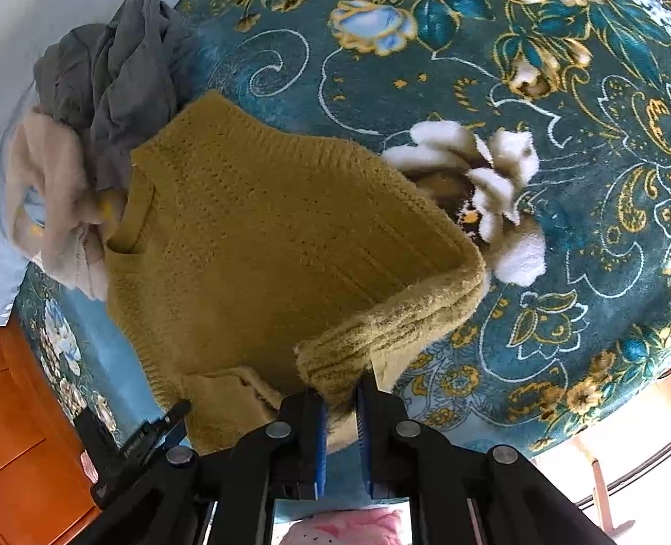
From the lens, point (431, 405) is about 280 mm away.
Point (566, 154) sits 195 mm from the camera.
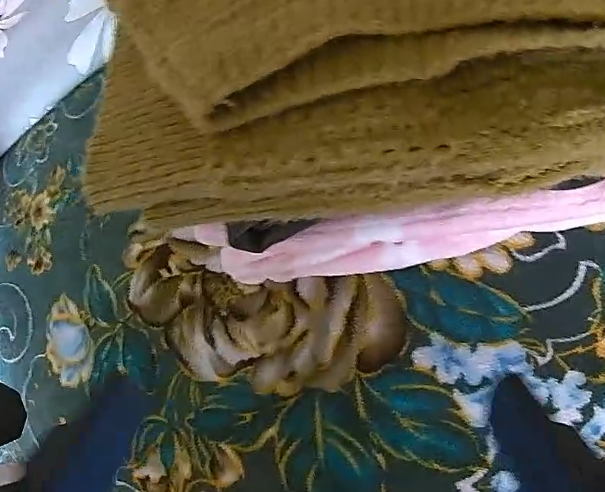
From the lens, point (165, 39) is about 182 mm away.
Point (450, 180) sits 167 mm from the camera.
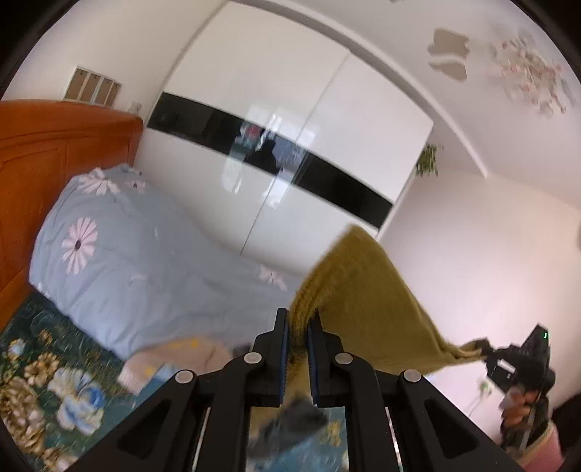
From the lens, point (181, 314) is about 657 mm away.
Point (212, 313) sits 759 mm from the camera.
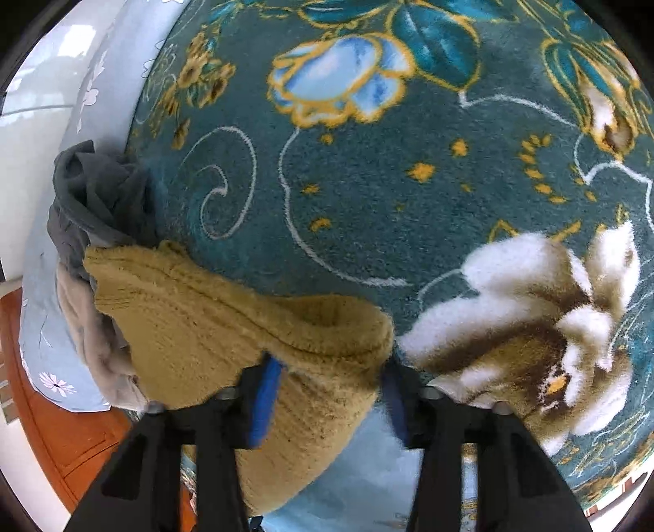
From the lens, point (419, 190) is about 96 mm away.
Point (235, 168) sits 139 mm from the camera.
